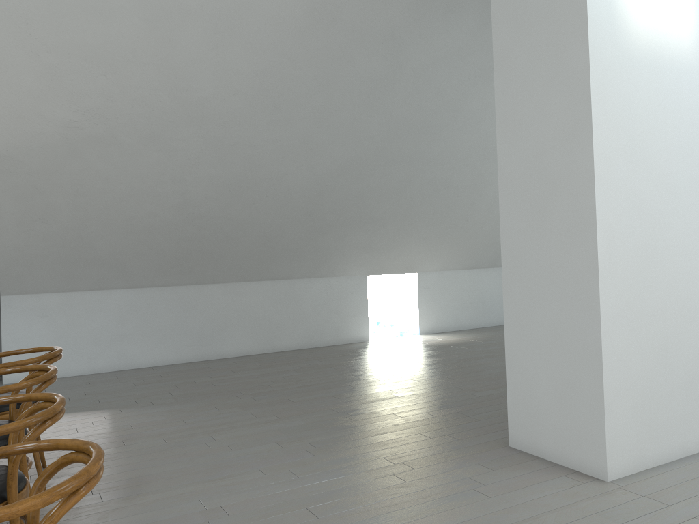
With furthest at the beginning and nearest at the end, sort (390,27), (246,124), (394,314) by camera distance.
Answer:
1. (394,314)
2. (246,124)
3. (390,27)

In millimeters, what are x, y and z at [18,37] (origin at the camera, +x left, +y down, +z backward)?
(2266, -1409, -4136)

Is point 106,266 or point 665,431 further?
point 106,266

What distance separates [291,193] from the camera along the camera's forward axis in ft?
21.0

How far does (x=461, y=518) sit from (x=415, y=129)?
4261 millimetres

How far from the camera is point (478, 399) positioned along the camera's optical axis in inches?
192

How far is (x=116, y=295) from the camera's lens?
6762mm

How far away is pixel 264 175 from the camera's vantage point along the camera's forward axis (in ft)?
19.8

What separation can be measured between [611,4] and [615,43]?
207 millimetres

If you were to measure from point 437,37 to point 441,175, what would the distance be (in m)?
2.00

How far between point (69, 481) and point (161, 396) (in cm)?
424

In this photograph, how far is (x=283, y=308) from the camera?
25.4ft

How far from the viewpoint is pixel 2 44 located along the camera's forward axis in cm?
414

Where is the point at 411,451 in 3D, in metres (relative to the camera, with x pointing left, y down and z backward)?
(-0.37, 1.26, -3.67)

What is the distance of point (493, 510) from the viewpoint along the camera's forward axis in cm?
280

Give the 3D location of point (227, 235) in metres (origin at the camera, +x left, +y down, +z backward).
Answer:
(1.34, -0.09, -6.64)

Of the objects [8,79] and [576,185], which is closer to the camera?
[576,185]

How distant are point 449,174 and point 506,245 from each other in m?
3.49

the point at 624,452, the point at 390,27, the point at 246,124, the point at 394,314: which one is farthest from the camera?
the point at 394,314

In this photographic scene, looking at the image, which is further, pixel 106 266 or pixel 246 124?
pixel 106 266

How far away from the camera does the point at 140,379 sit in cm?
623

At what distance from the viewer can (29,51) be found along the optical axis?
4.24 metres

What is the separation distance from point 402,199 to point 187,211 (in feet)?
8.22
